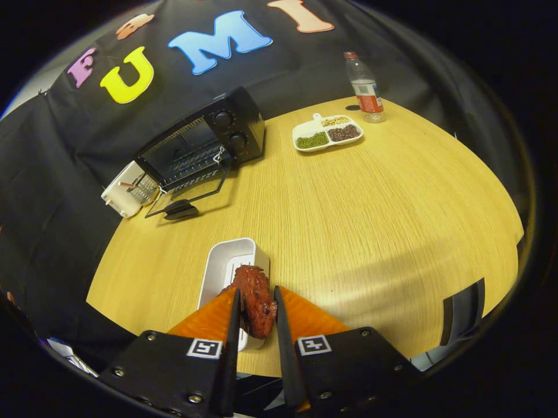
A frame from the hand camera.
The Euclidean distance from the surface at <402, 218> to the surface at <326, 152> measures 20.6 cm.
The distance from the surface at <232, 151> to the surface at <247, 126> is 7.5 cm.
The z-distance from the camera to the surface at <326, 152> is 34.0 cm.
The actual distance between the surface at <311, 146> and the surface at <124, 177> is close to 59.2 cm.
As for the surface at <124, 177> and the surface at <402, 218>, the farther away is the surface at <124, 177>.
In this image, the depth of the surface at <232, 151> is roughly 38.8 cm.
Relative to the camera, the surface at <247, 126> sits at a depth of 35.0 cm.
